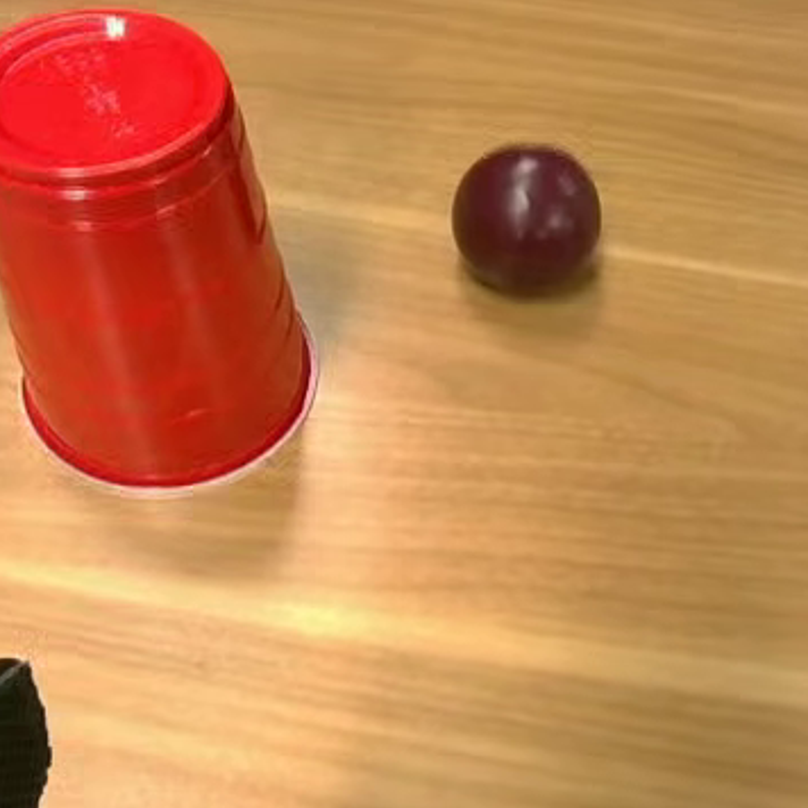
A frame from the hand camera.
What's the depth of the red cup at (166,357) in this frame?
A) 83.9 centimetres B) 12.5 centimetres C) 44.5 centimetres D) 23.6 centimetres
D) 23.6 centimetres
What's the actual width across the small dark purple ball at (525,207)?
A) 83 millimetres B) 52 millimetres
B) 52 millimetres
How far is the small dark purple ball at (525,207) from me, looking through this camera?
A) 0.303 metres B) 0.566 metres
A) 0.303 metres
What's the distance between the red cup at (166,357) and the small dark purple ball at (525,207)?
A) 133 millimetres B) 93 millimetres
A) 133 millimetres
